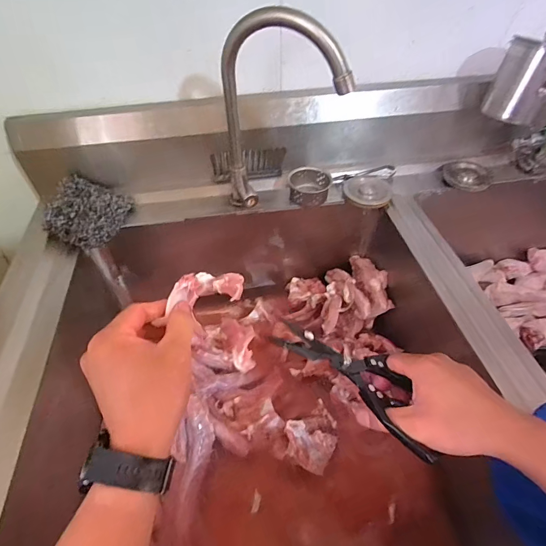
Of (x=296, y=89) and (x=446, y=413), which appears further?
(x=296, y=89)

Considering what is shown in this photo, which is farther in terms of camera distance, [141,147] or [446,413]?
[141,147]

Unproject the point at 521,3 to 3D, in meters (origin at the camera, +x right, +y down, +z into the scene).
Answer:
(0.388, -0.421, 0.555)

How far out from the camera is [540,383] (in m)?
0.390

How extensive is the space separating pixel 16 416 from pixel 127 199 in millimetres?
355

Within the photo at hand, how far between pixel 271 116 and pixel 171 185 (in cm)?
22.4

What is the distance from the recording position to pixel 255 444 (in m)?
0.546

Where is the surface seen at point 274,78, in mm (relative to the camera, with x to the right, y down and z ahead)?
(3, -318, 580)

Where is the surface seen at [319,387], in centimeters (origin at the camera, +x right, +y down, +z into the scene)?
(8.0, 19.6, 60.9)

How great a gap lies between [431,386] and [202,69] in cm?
54.0

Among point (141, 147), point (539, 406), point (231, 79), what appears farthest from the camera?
point (141, 147)

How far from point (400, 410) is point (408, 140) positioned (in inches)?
20.80

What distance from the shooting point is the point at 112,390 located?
27.3 centimetres

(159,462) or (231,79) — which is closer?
(159,462)

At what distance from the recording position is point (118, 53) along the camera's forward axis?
1.746ft

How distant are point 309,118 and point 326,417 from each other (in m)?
0.496

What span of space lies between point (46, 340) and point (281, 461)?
1.194 ft

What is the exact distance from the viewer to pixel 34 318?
17.97 inches

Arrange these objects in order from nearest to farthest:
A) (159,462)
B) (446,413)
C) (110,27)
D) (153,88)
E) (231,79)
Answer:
(159,462), (446,413), (231,79), (110,27), (153,88)

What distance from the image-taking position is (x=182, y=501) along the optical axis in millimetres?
499

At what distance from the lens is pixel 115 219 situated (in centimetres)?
56.7

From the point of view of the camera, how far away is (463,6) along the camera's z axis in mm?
638

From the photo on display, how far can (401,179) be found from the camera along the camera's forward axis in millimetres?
667
